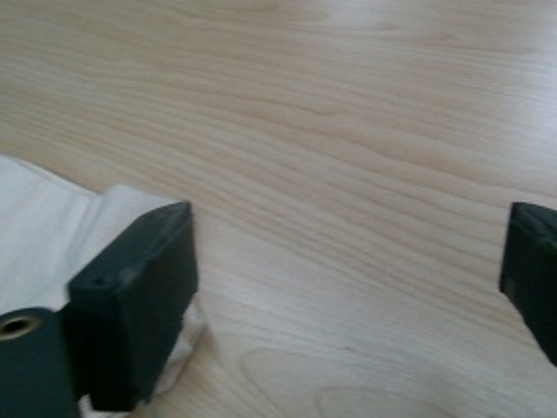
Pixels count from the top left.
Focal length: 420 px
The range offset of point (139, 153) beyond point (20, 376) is 170 mm.
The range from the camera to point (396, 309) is 149 mm.
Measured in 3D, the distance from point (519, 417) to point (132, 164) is 198 mm.
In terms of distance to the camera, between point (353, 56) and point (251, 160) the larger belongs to point (353, 56).
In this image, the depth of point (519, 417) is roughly 121 mm.
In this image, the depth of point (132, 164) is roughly 221 mm.
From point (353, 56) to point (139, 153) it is 136 mm.
